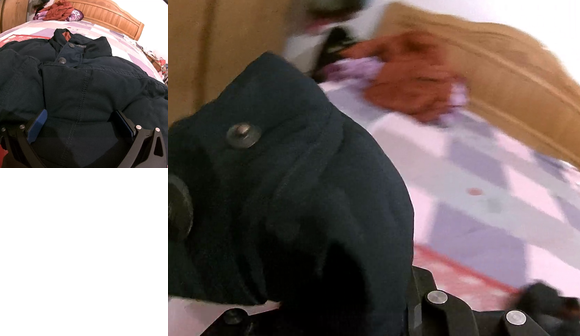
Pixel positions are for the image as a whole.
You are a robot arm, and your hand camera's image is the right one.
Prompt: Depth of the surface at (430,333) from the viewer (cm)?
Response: around 5.9 cm

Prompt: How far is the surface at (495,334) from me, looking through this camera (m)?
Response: around 0.052 m

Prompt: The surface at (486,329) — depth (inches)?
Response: around 2.2 in

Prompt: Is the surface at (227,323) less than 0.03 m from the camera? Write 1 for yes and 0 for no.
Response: 0

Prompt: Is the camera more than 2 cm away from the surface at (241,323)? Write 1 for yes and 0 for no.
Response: 1

